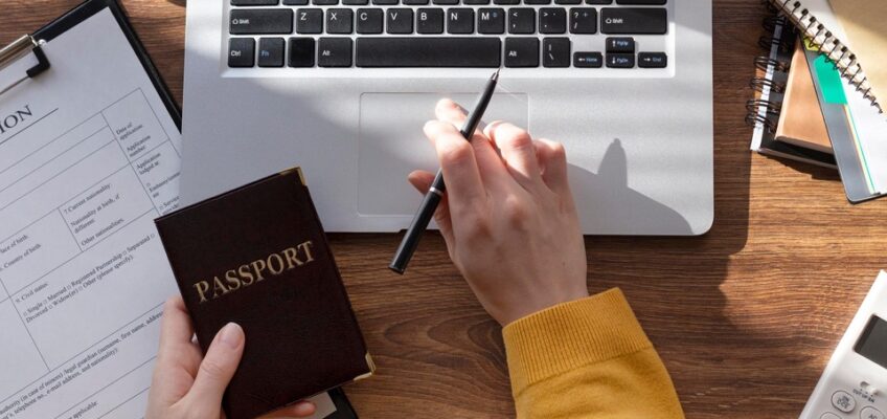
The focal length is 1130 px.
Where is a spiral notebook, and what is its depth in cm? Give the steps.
Location: (775, 96)
Opposite edges: (771, 8), (786, 157)
Apparent size = √((786 - 771)² + (157 - 8)²) = 150 px
Real size ≈ 9.6 cm
Distance = focal length × real size / apparent size = 1130 × 9.6 / 150 = 72.3 cm
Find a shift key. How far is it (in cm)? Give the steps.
Location: (262, 21)
Opposite edges: (230, 22), (292, 20)
Apparent size = √((292 - 230)² + (22 - 20)²) = 62 px
Real size ≈ 3.9 cm
Distance = focal length × real size / apparent size = 1130 × 3.9 / 62 = 71.1 cm
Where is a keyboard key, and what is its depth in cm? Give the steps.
Location: (429, 51)
Opposite edges: (357, 51), (501, 51)
Apparent size = 501 - 357 = 144 px
Real size ≈ 9.1 cm
Distance = focal length × real size / apparent size = 1130 × 9.1 / 144 = 71.4 cm
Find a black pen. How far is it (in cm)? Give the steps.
Location: (438, 185)
Opposite edges: (394, 269), (497, 70)
Apparent size = √((497 - 394)² + (269 - 70)²) = 224 px
Real size ≈ 13.4 cm
Distance = focal length × real size / apparent size = 1130 × 13.4 / 224 = 67.6 cm
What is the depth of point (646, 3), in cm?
71.1
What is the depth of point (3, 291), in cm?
71.9
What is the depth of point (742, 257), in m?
0.709
